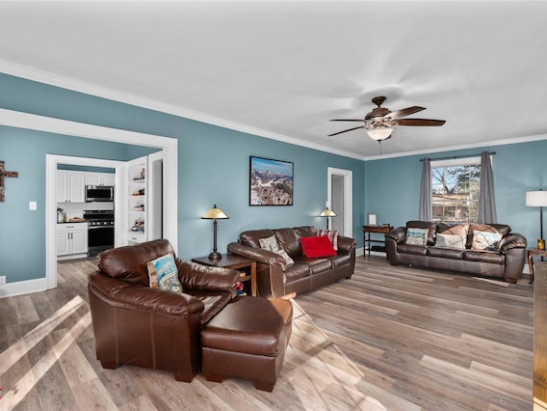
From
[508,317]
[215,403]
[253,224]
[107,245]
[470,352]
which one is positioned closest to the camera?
[215,403]

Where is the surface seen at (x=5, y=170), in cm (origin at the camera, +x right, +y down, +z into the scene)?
(-386, -50, 408)

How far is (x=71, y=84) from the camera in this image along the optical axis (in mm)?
2831

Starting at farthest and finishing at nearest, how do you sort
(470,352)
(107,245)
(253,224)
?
1. (107,245)
2. (253,224)
3. (470,352)

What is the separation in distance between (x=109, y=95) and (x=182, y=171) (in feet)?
3.84

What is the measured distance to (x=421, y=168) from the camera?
22.4ft

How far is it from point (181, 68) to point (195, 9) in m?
0.90

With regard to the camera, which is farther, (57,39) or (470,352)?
(470,352)

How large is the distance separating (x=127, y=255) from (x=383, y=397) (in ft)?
7.39

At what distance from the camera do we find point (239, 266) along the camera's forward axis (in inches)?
144

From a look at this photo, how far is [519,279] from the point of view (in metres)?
5.20

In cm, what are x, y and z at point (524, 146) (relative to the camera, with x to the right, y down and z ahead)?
(457, -108, 561)

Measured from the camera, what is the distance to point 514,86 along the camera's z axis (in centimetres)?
313

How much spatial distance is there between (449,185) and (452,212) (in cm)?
59

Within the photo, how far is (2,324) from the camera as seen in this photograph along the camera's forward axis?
10.0ft

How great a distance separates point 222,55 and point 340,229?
19.0ft

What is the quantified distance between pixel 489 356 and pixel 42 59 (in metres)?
4.59

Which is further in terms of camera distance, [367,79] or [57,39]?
[367,79]

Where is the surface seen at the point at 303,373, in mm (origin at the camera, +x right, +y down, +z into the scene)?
(231, 1303, 2303)

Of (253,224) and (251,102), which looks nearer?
(251,102)

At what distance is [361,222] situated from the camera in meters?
7.70

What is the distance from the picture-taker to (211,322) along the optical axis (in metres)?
2.21

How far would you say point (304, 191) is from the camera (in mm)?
5947
